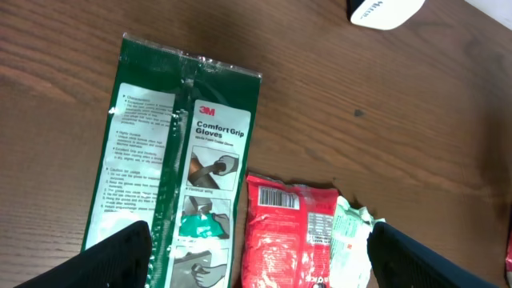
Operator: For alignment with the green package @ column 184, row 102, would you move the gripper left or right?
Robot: left
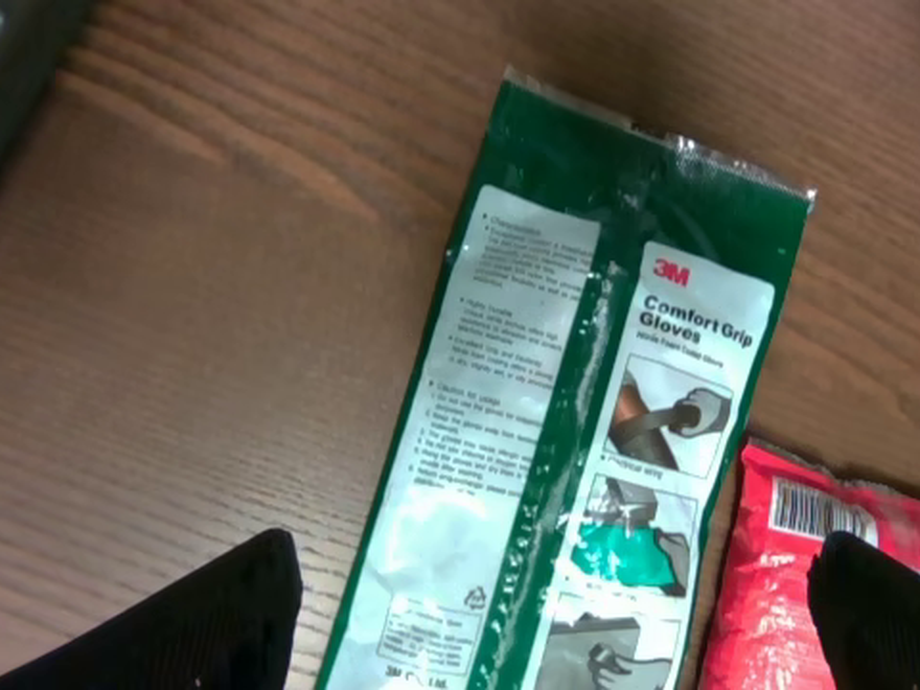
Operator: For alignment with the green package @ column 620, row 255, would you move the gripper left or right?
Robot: right
